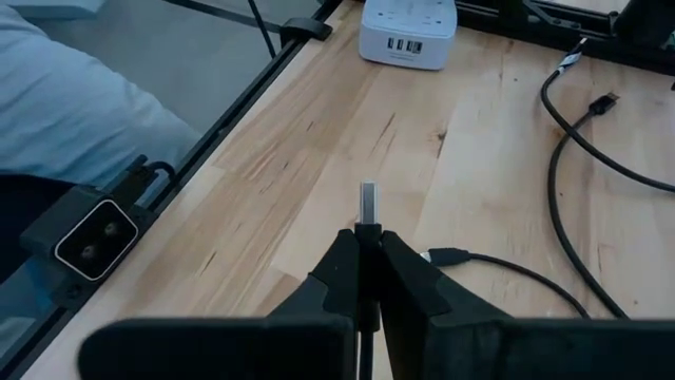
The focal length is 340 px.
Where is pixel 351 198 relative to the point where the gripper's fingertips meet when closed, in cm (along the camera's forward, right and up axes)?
(16.7, 0.3, 1.0)

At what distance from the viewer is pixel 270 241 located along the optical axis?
252mm

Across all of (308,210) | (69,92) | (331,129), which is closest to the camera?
(308,210)

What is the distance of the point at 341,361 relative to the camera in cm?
3.6

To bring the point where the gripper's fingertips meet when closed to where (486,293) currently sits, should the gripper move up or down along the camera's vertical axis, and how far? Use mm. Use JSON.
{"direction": "down", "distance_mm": 53}

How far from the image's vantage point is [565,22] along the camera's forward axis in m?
0.400

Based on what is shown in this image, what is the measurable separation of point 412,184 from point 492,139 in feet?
0.319

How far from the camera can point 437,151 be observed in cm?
30.9

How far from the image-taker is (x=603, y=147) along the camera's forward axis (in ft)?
1.045

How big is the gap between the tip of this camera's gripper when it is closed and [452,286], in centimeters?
4.2

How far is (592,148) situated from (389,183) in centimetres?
18.3

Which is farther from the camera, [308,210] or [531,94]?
[531,94]

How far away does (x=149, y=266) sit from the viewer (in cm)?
23.8

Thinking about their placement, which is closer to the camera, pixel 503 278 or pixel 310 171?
pixel 503 278

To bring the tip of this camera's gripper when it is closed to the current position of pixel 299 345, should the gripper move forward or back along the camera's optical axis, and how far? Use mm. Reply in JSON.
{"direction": "back", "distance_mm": 74}

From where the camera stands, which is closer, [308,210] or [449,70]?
[308,210]

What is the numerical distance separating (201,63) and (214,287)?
157.2 cm

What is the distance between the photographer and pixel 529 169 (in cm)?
30.0

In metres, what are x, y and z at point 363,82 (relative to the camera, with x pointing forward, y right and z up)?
(0.361, 0.029, 0.111)

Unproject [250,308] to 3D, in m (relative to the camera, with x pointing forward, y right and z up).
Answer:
(0.223, -0.055, -0.078)

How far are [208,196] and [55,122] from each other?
383mm

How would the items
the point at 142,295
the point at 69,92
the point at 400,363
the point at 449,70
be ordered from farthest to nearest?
the point at 69,92, the point at 449,70, the point at 142,295, the point at 400,363

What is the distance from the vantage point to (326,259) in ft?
0.275

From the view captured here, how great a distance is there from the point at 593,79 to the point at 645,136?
8.7 cm

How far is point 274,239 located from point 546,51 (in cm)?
38.9

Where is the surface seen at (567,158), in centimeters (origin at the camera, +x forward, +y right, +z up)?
(30.9, 21.0, 2.7)

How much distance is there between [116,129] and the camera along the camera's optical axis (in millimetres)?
513
